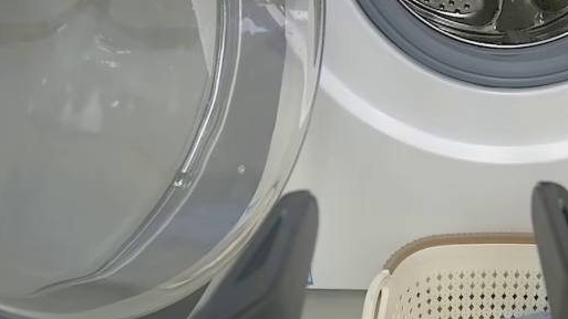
Quick one: point 499,158 or point 343,261, which is farther out from the camera?
Of point 343,261 and point 499,158, the camera is farther from point 343,261.
Report the depth value at point 260,30. (Unit: centimeters)
Point 260,30 sits 36.5 cm from the camera.
depth of point 377,80
(Unit: centimeters)
The camera sees point 377,80 at a depth of 51.3 cm.
How far is it from point 260,30 over to point 343,261 in centimeters?
Measured in 3D, the distance from point 260,30 to point 343,261 is 35.3 cm.
How far back from the lens is point 466,309 in centimeters?
Point 466,309 sits 59.1 cm from the camera.
Please tell me the depth of point 429,227 as seen from the camera. (Unit: centimeters)
The camera is separated from point 429,227 by 58.5 cm.
